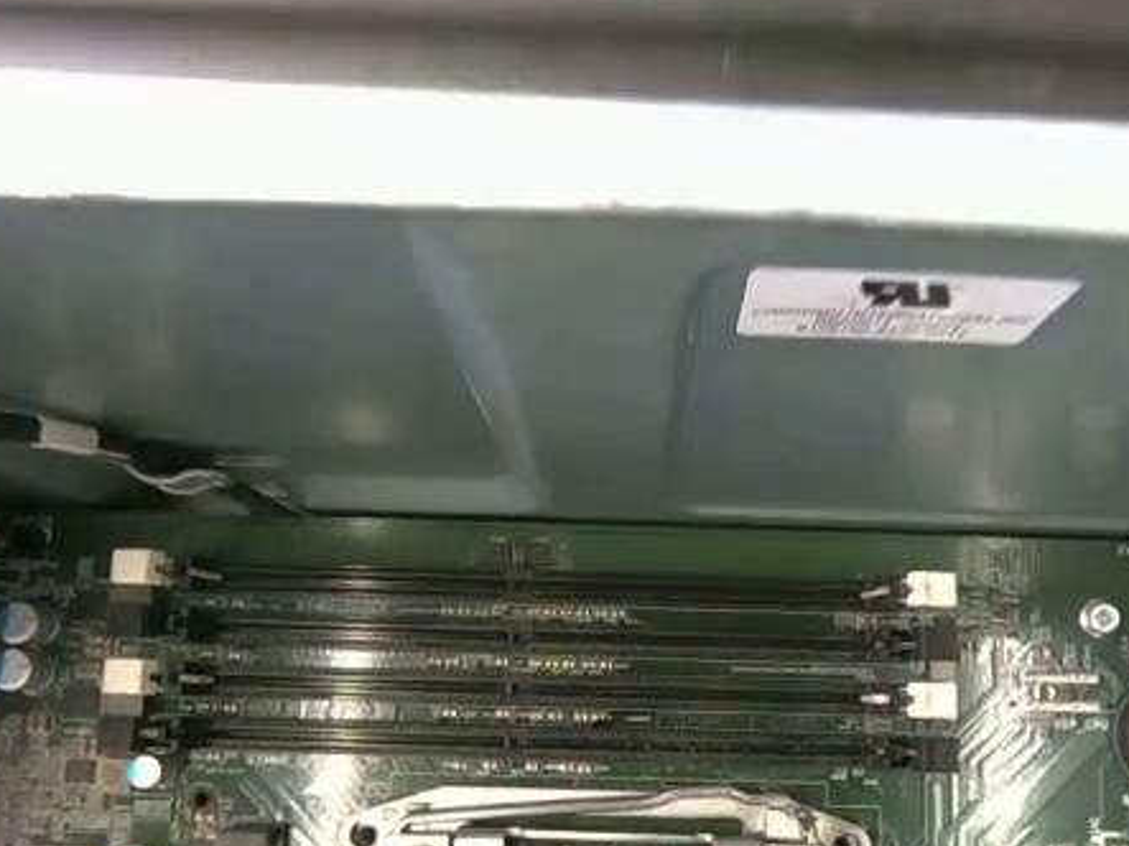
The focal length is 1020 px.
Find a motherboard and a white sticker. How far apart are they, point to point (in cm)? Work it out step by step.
Motherboard: at (184, 770), depth ≈ 19.6 cm
White sticker: at (806, 304), depth ≈ 9.7 cm
Difference in the image plane ≈ 12.4 cm
Depth difference = 19.6 − 9.7 = 9.9 cm
Distance = √(difference in the image plane² + depth difference²) = √(12.4² + 9.9²) = 15.9 cm
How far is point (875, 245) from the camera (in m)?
0.085
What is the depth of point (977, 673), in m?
0.203
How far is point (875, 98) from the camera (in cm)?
5.7
